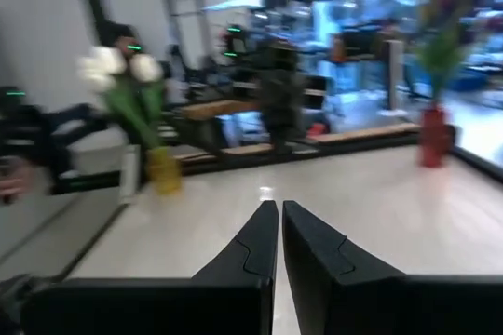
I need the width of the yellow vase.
roughly 2.9 inches
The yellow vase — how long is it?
roughly 4.3 inches
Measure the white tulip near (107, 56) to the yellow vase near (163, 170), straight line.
roughly 10.9 inches
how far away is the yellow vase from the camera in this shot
roughly 27.4 inches
